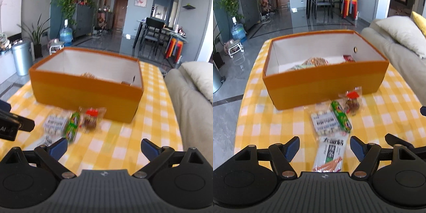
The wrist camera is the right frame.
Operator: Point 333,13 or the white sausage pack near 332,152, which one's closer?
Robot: The white sausage pack near 332,152 is closer.
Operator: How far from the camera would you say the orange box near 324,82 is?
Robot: About 262 mm.
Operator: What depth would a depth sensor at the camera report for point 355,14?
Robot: Estimated at 2071 mm.
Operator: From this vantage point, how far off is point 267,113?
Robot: Somewhere near 302 mm.
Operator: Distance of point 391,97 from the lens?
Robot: Close to 325 mm.
